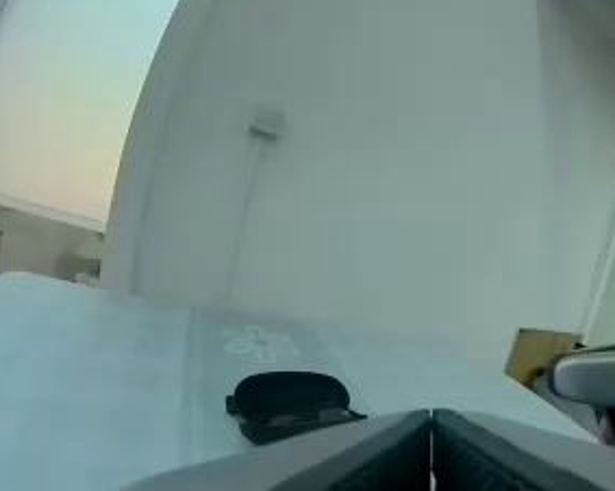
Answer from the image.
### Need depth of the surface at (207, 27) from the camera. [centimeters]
Roughly 92.4 centimeters

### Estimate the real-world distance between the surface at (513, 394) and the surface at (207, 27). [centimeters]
Roughly 128.7 centimeters

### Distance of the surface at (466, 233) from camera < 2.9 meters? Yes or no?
Yes

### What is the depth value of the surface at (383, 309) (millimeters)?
Roughly 1173 millimeters

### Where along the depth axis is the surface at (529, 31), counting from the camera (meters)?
Roughly 1.063 meters

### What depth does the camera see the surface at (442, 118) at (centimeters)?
Roughly 108.3 centimeters

